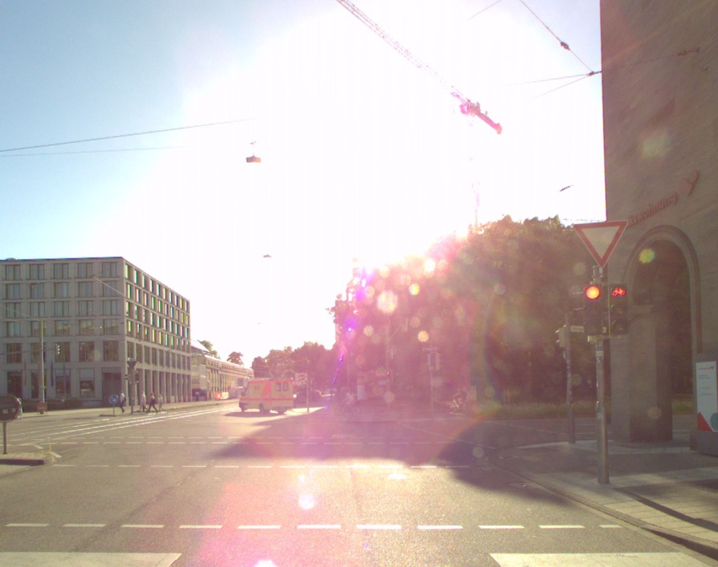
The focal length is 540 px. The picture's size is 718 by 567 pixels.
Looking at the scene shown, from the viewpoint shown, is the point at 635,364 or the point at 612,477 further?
the point at 635,364

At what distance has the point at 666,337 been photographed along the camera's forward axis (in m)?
14.2

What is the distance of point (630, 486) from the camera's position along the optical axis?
7961 millimetres

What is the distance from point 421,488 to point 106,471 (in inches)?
249

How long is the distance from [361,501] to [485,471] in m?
3.99

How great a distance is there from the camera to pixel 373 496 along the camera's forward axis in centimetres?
759

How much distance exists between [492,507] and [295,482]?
3502 millimetres

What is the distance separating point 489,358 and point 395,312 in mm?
8429

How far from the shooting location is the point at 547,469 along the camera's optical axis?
33.3ft

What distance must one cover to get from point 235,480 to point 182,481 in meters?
0.93

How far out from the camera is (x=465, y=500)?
7435mm

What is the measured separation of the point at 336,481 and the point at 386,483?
0.88 m

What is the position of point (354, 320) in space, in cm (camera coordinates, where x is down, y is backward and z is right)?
(343, -4933, -44)

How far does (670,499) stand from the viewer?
6.92 m

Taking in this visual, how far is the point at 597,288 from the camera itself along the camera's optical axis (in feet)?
28.9

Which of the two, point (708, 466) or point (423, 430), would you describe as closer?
point (708, 466)

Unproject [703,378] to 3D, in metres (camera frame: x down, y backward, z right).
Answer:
(1.83, -10.54, 6.61)

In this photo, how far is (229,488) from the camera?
26.8 ft

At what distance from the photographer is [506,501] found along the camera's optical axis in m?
7.35

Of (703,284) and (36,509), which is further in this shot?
(703,284)

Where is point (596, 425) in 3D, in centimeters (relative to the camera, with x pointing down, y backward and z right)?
(528, -2004, 892)

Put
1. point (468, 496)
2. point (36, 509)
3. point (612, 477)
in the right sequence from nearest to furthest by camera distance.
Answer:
point (36, 509), point (468, 496), point (612, 477)

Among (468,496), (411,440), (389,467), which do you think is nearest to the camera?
(468,496)
